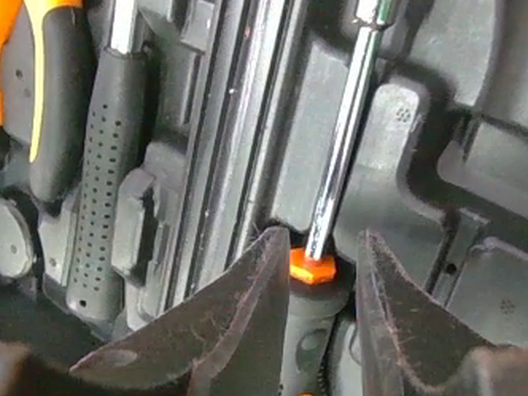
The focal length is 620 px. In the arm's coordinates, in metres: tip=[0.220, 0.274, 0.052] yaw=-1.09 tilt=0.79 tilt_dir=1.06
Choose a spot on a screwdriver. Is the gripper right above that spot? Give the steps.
Screwdriver: pixel (318, 296)
Going straight down, the gripper lands at: (348, 229)
Offset right in the picture ≈ -0.008 m
Offset up in the picture ≈ -0.020 m
Picture right, in the arm's axes = (cos(yaw), sin(yaw)) = (cos(-1.09), sin(-1.09)) = (0.462, -0.887)
Picture up, in the arm's axes = (-sin(yaw), cos(yaw)) = (0.887, 0.462)
Move = offset right · picture right + offset up · picture up = -0.008 · (0.462, -0.887) + (-0.020) · (0.887, 0.462) = (-0.021, -0.002) m
Target = tip + move = (0.220, 0.274) + (-0.021, -0.002) = (0.199, 0.272) m
Distance to move = √((-0.021)² + (-0.002)²) = 0.021 m
Lined up (within 0.02 m)? 0.021 ≥ 0.02, so no
